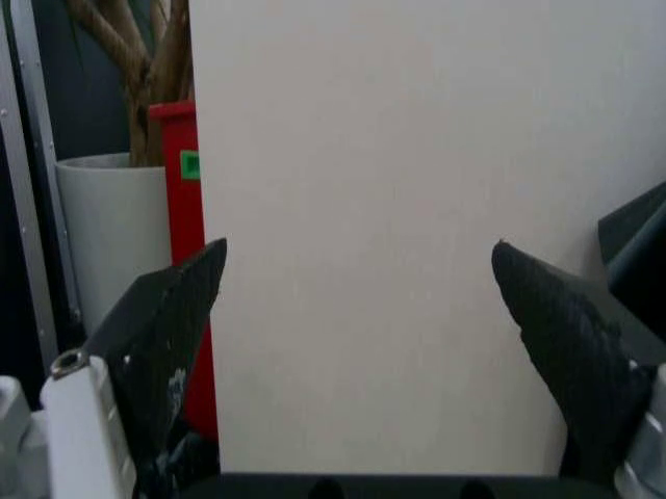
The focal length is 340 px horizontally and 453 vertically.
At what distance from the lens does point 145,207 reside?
0.689m

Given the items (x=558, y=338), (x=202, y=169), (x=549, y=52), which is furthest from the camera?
(x=202, y=169)

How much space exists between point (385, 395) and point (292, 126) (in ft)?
0.947

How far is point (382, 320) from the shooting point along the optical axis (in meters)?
0.434

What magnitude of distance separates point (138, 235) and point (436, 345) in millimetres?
604

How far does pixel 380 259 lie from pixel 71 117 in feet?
2.997

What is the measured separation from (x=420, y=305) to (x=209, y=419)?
0.490m

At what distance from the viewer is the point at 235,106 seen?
0.422 metres

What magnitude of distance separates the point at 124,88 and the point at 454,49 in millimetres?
784

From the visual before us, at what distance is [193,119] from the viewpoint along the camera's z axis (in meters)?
0.589

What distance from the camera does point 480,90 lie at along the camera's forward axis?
1.184 ft

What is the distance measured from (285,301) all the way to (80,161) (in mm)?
693

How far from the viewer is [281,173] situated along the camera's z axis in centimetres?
42.6

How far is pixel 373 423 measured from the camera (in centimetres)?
46.5

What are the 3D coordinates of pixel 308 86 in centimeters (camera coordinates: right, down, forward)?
(-2.6, -14.6, 39.9)

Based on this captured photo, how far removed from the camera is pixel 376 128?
39.2 centimetres

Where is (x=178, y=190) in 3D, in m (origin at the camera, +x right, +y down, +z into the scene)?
(-0.280, -0.085, 0.621)

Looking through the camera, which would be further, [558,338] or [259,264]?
[259,264]

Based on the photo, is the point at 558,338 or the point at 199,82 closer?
the point at 558,338

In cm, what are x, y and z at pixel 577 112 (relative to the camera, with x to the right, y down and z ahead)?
(25.4, -10.8, 34.5)

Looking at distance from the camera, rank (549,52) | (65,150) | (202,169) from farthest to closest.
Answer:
(65,150), (202,169), (549,52)

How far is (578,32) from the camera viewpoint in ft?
1.089

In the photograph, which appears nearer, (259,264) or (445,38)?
(445,38)
